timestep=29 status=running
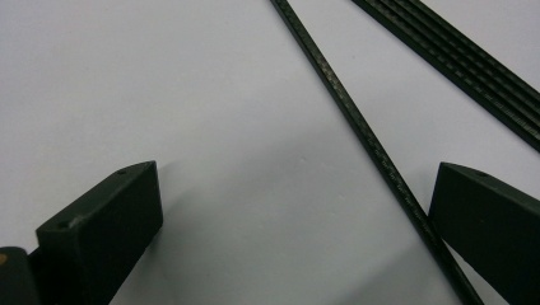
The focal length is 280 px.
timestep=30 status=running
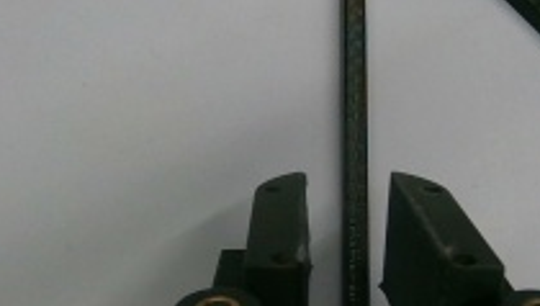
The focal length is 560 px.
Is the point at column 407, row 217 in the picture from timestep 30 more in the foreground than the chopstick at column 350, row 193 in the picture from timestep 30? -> Yes.
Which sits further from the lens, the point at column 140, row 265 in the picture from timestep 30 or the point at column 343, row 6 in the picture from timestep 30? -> The point at column 343, row 6 in the picture from timestep 30.
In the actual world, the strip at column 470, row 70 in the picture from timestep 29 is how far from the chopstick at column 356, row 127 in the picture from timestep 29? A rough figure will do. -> Roughly 6 centimeters.
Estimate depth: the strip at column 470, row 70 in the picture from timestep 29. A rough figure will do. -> Roughly 12 centimeters.
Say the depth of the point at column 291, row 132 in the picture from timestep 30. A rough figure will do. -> Roughly 13 centimeters.
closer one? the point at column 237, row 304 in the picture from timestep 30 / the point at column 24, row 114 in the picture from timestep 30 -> The point at column 237, row 304 in the picture from timestep 30.
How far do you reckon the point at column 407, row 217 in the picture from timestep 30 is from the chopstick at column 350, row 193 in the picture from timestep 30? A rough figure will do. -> Roughly 4 centimeters.
